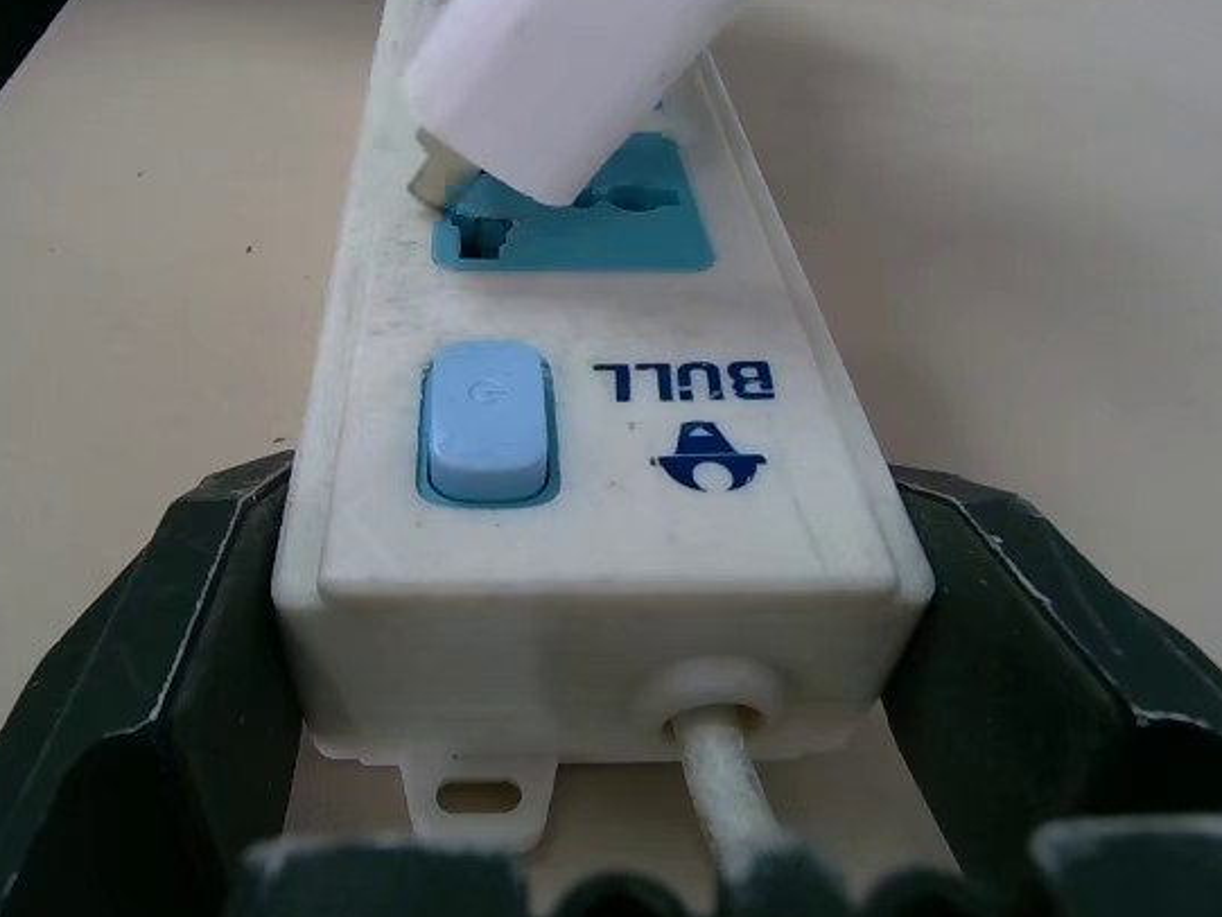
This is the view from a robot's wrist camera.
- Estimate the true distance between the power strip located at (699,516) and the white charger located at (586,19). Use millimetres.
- around 43 millimetres
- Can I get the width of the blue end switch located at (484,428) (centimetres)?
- around 1.2 centimetres
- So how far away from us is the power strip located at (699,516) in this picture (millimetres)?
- around 76 millimetres
